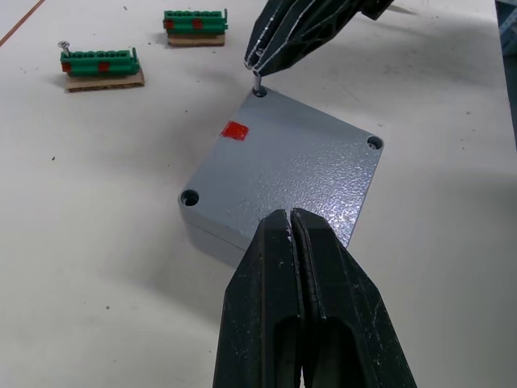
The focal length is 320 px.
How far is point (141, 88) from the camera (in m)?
0.224
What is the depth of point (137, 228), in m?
0.179
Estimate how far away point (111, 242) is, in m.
0.175
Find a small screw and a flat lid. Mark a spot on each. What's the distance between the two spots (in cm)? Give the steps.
Small screw: at (257, 81), depth ≈ 15.9 cm
Flat lid: at (291, 162), depth ≈ 14.3 cm
Offset across the image ≈ 4.5 cm
Depth offset = 15.9 - 14.3 = 1.6 cm
Total distance = √(offset across the image² + depth offset²) = √(4.5² + 1.6²) = 4.8 cm
